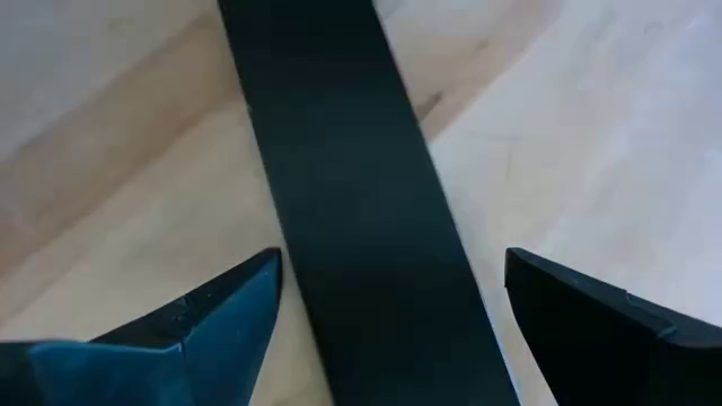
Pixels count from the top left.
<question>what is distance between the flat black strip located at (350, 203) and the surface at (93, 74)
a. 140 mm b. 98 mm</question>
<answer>b</answer>
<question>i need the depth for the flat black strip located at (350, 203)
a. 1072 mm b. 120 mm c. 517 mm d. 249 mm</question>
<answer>b</answer>
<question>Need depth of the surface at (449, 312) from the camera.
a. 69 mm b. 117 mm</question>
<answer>b</answer>
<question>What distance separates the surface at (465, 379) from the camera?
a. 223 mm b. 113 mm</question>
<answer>b</answer>
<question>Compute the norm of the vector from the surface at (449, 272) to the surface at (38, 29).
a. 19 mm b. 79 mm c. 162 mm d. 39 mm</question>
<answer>c</answer>
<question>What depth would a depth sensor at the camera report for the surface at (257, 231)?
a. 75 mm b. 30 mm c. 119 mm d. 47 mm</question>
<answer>c</answer>
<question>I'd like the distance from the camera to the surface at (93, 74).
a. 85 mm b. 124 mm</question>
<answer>b</answer>
